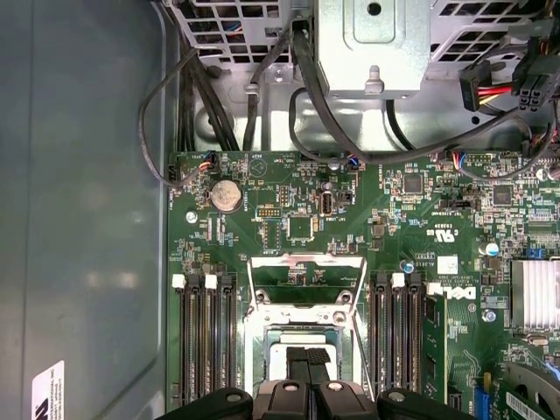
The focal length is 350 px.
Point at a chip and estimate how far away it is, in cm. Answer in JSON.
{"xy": [502, 192], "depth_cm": 22.4}
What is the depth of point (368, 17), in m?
0.15
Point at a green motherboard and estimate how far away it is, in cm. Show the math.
Location: (440, 236)
Edge pixels: (169, 279), (511, 285)
Apparent span = √((511 − 169)² + (285 − 279)²) = 342 px
True span ≈ 21.9 cm
Distance from the camera = focal length × true span / apparent span = 350 × 21.9 / 342 = 22.4 cm
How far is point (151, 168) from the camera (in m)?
0.20
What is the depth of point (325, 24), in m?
0.15
